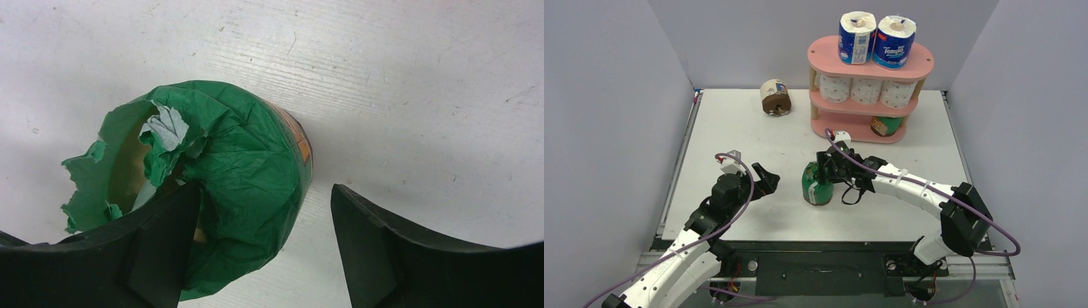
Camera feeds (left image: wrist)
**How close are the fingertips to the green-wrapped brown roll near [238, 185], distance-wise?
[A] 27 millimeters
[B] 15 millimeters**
A

